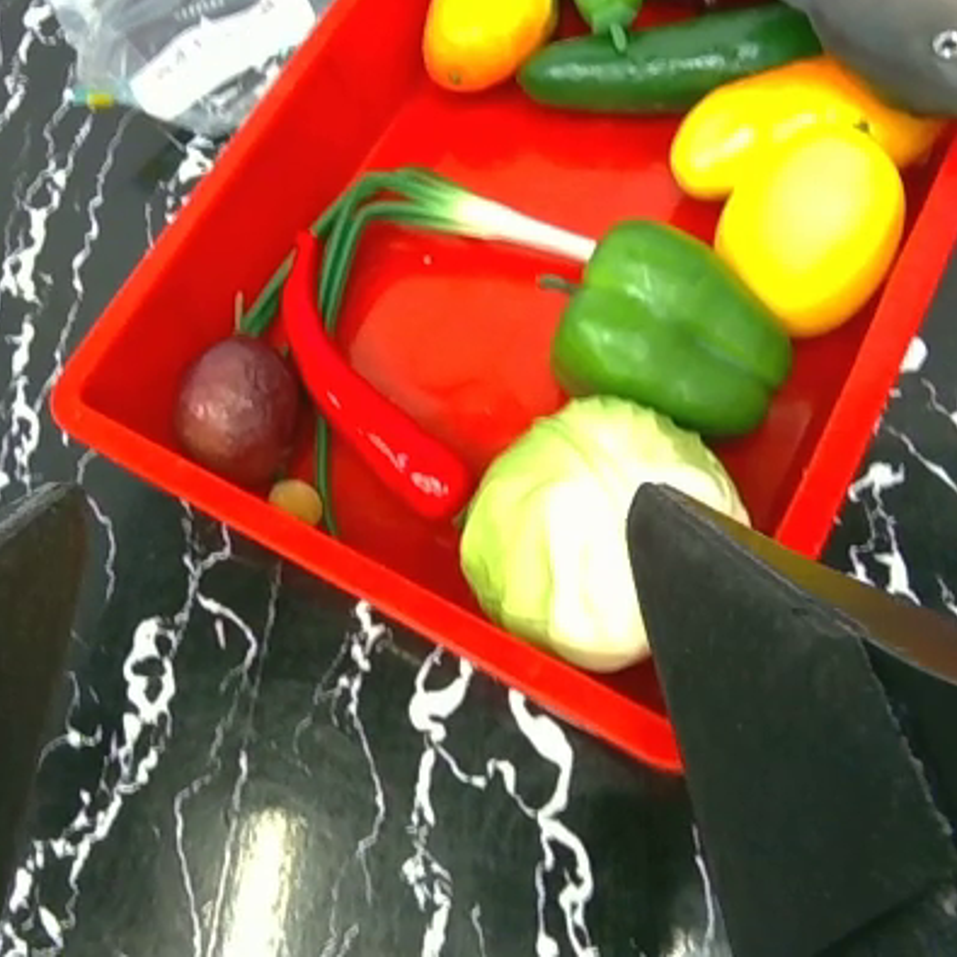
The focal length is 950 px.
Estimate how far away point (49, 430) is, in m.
0.488
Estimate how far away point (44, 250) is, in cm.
54.7
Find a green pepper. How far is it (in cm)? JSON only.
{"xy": [665, 333], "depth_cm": 35.2}
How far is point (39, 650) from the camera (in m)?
0.128
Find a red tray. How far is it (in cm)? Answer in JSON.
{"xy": [444, 325], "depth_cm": 45.0}
